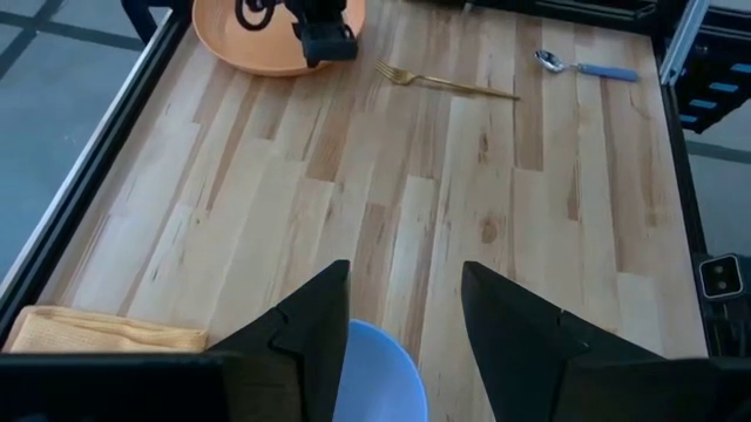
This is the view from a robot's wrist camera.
how far away is the yellow cloth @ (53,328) from the camera in this shot
Round it. -> The depth is 37 centimeters.
What translation, sideways and vertical only, points the jaws at the yellow cloth? Round it. -> 33 centimeters to the left and 17 centimeters down in the gripper's own frame.
